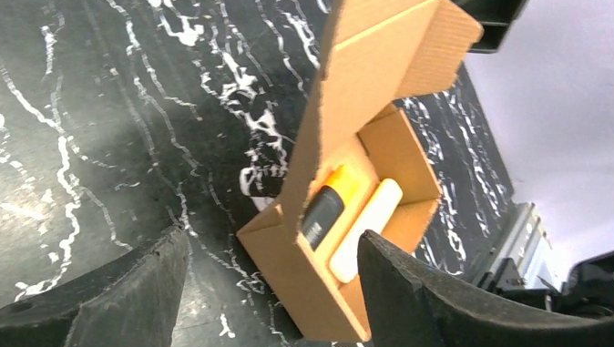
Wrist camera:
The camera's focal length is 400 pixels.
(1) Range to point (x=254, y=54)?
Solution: Roughly 31.4 centimetres from the viewpoint.
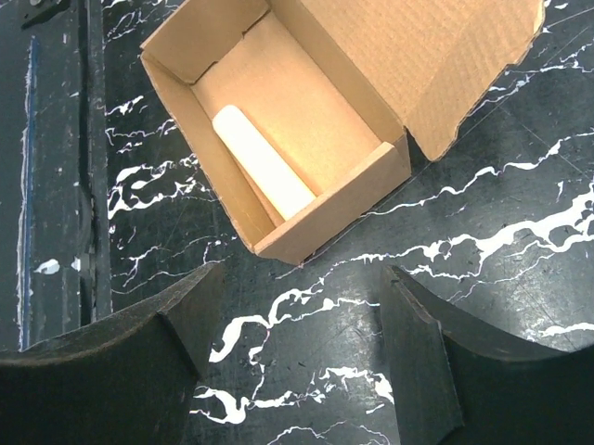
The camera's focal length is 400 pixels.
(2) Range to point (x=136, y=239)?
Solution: Roughly 32.2 centimetres from the viewpoint.
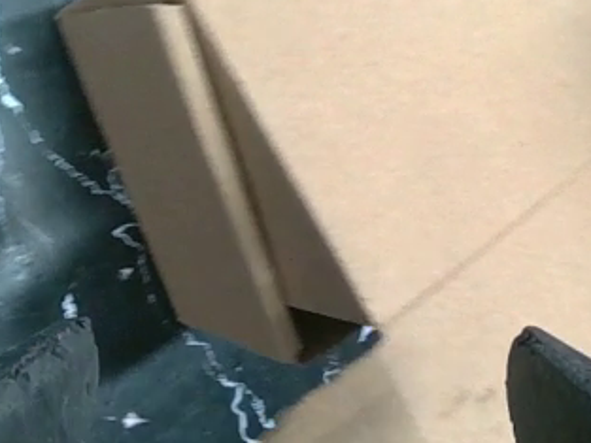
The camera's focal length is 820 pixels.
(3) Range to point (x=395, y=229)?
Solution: Roughly 17.6 centimetres from the viewpoint.
